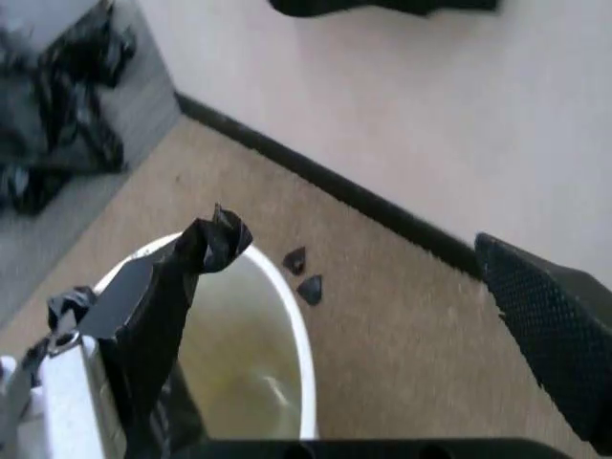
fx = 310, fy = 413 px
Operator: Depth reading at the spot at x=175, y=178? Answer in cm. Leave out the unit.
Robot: 77.2
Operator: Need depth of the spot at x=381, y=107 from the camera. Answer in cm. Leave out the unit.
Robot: 44.3
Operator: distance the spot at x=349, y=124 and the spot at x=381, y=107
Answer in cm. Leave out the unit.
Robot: 6.9
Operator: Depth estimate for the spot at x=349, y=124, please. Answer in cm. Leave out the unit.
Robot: 50.1
